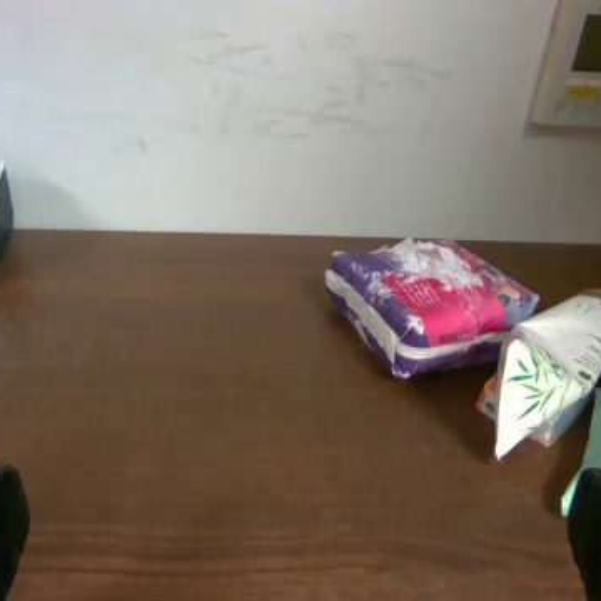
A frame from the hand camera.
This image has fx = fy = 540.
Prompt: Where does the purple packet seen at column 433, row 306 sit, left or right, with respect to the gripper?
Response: right

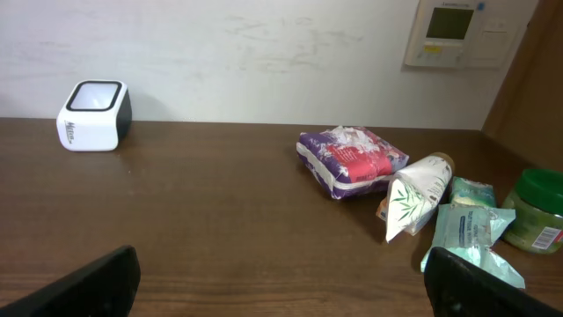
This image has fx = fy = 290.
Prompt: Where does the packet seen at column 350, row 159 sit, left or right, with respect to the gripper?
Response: right

